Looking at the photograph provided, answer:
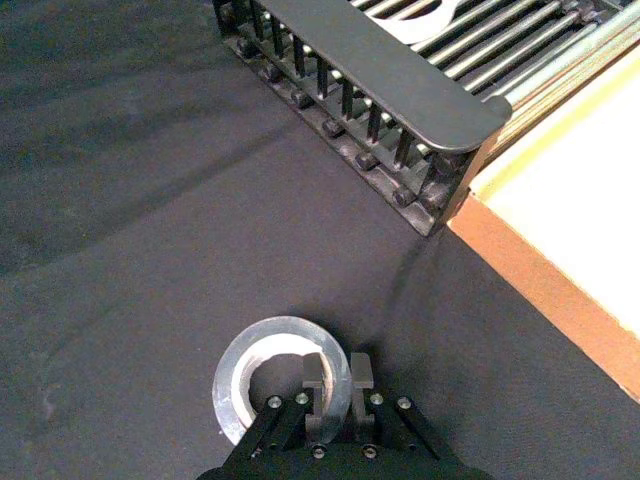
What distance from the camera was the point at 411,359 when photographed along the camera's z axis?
0.635 feet

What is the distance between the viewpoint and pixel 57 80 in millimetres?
284

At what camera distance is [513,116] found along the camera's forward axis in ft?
0.579

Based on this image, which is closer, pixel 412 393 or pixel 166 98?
pixel 412 393

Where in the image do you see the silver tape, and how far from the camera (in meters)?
(262, 352), 0.186 meters

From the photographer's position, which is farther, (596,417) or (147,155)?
(147,155)

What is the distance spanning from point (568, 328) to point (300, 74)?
8.22 inches

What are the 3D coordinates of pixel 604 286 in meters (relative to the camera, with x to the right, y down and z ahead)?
(0.149, 0.021, 0.206)

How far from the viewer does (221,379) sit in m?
0.176

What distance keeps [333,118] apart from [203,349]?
0.150 meters

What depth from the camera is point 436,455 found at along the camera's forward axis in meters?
0.130

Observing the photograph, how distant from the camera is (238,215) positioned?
9.11 inches

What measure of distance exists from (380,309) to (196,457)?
11.1cm

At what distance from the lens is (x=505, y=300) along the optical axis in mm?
205

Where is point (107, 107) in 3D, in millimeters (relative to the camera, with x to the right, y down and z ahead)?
(-149, -96, 271)

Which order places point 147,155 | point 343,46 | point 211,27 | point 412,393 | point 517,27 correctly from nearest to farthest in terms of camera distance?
point 343,46, point 412,393, point 147,155, point 517,27, point 211,27

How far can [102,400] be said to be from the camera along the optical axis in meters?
0.189

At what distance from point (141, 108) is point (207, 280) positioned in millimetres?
141
